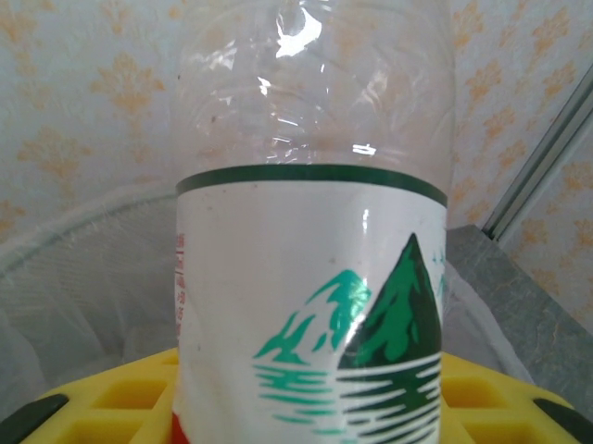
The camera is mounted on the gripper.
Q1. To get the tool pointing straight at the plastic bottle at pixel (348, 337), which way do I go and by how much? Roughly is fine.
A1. 1 cm to the right, then 4 cm up.

